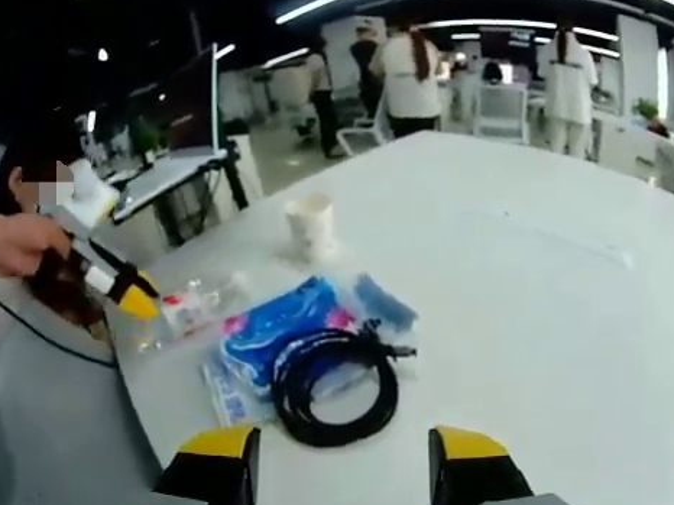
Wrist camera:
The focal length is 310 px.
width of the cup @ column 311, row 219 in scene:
2.3 in
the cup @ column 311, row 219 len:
3.7 in
